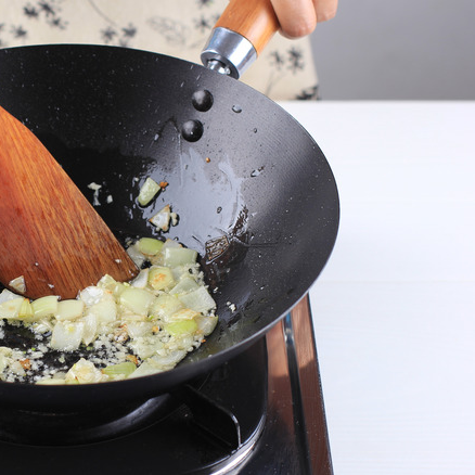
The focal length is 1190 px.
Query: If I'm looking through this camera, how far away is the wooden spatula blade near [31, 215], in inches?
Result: 26.7
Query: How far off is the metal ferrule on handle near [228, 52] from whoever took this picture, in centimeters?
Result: 65.4
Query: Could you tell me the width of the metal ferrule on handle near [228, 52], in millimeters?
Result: 27
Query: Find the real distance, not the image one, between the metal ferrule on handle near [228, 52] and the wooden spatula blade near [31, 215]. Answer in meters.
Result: 0.143
